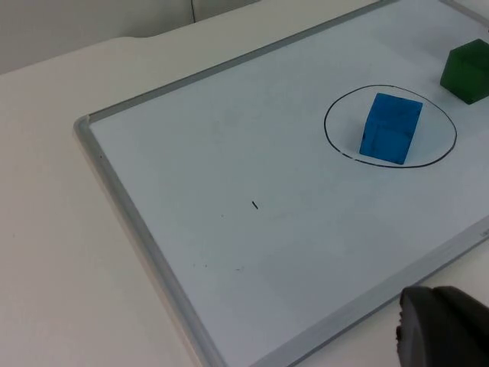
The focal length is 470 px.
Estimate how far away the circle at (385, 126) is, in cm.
53.5
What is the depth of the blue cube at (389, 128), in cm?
49.2
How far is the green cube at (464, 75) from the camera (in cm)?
56.2
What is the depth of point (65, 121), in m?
0.589
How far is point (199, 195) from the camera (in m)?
0.497
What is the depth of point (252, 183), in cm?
50.4
